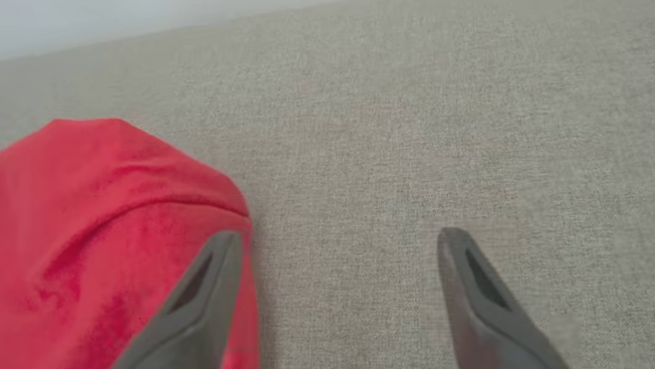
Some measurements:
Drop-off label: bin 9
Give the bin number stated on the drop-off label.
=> Bin 9
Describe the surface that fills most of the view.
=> Grey woven fabric
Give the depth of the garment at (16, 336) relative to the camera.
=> The garment at (16, 336) sits about 188 mm away.
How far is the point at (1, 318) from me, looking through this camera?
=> Maybe 195 mm.
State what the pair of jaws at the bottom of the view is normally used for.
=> They are used for gripping and holding objects.
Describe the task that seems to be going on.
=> The gripper seems to be getting ready to handle a piece of red cloth.
